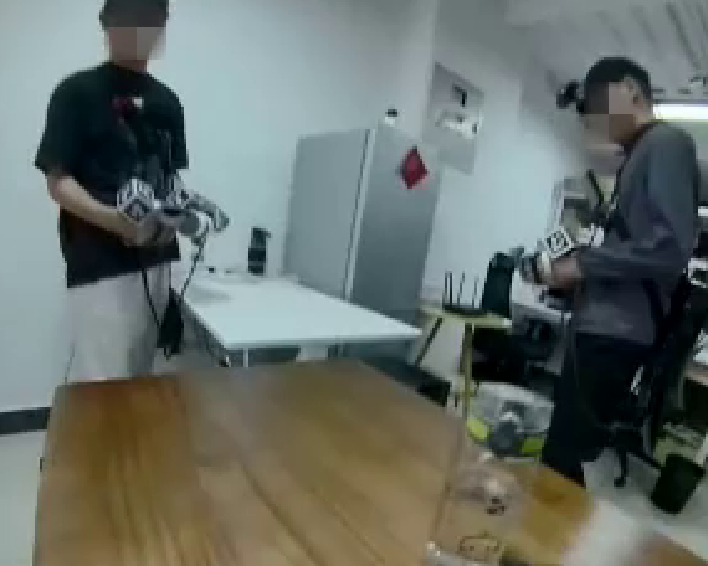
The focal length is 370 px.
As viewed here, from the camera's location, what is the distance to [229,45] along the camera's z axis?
171.0cm

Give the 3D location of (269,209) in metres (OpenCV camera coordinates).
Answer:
(-0.430, -0.383, 1.954)

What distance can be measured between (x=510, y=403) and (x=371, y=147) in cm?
145.2

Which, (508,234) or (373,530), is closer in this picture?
(373,530)

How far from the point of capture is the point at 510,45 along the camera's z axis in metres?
2.46

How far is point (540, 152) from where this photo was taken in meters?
2.99

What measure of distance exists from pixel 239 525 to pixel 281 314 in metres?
0.84

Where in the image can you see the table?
(286,316)

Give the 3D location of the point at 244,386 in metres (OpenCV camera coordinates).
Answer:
(-0.191, 0.172, 0.615)

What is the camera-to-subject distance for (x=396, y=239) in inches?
67.79

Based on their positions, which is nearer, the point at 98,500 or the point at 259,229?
the point at 98,500

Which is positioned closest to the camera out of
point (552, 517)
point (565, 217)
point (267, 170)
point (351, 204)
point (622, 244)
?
point (552, 517)

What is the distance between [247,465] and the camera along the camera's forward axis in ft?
1.27

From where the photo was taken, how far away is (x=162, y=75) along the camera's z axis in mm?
1574

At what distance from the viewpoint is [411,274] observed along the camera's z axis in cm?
184.1

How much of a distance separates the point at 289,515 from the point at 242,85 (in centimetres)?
194.7

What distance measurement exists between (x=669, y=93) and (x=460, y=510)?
4.00 m

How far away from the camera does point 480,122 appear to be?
2412 mm
